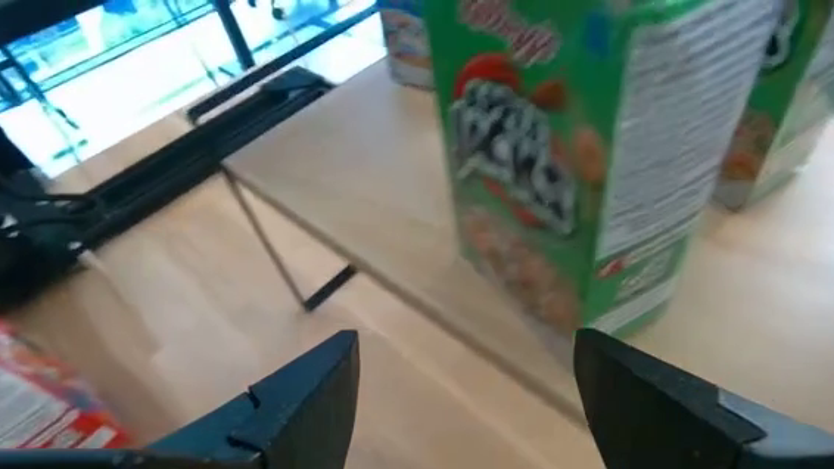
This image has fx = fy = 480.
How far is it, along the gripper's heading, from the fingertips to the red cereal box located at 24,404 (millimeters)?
125 millimeters in the pointing direction.
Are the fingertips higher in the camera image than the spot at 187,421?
Yes.
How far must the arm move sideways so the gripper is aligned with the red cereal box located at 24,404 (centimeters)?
23.8 centimeters to the left, approximately.
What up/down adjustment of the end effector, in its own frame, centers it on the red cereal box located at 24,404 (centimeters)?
The gripper should go 11.0 centimeters down.
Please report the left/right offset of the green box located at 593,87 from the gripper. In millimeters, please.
Just about 21 millimeters to the right.
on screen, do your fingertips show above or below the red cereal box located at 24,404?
The fingertips appear above the red cereal box located at 24,404 in the photo.
